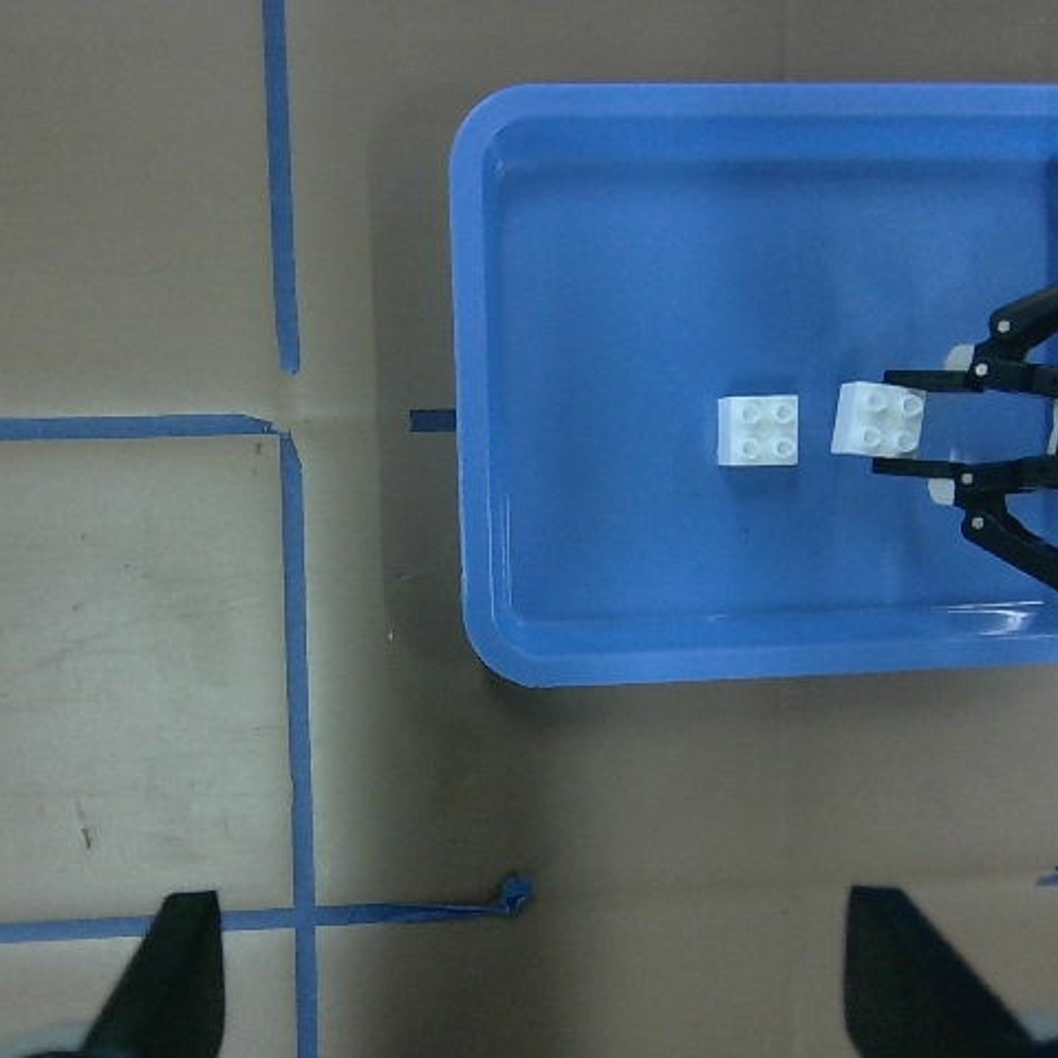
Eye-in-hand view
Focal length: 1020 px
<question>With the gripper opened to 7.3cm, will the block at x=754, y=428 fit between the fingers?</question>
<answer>Yep.</answer>
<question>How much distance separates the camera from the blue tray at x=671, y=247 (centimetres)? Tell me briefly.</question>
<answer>Roughly 48.5cm.</answer>
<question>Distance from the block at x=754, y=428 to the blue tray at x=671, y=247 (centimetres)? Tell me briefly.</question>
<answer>About 9.5cm, straight-line.</answer>
